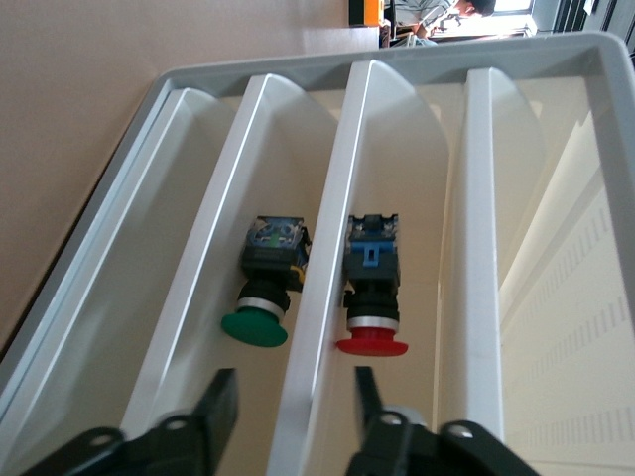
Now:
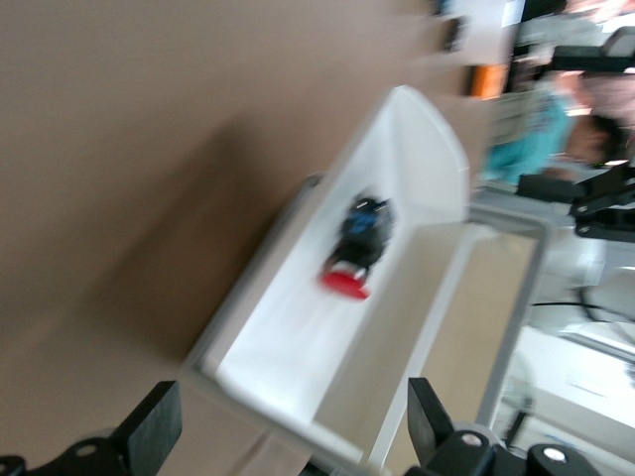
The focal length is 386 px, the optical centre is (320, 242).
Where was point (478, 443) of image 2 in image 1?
on the gripper
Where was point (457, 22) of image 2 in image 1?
out of view
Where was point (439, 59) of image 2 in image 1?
out of view
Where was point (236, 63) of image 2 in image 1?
out of view
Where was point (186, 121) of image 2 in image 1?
out of view
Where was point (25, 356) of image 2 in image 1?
out of view
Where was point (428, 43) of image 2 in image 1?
out of view
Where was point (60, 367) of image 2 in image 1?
out of view
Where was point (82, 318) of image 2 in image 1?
out of view
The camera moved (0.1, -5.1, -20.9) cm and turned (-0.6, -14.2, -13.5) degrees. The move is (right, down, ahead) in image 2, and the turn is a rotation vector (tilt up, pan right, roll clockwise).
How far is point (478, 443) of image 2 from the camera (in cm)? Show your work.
Same point in image 1: it moves with the camera, so can't triangulate
Depth by eye ≈ 10.1 cm
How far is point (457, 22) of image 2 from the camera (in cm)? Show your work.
Same point in image 1: out of view, so can't triangulate
Depth by eye ≈ 76.1 cm
